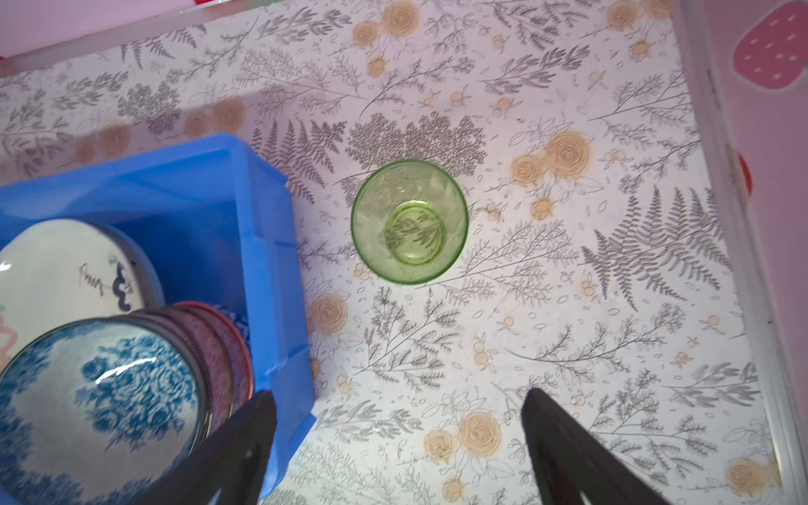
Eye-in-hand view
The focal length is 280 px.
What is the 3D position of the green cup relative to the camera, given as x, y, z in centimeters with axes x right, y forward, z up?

0.3, 29.1, -0.2

